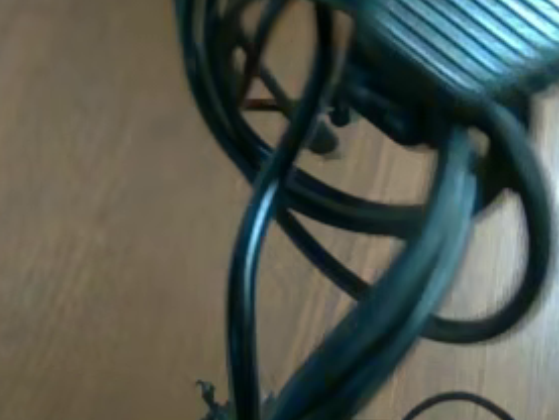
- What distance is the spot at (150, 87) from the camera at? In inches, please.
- 18.4 inches
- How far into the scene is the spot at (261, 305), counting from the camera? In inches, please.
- 15.2 inches
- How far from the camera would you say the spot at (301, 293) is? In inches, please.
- 15.3 inches
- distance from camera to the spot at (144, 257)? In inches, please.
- 16.0 inches
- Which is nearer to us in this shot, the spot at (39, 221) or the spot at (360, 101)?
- The spot at (360, 101)
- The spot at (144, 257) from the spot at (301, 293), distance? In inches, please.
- 4.0 inches
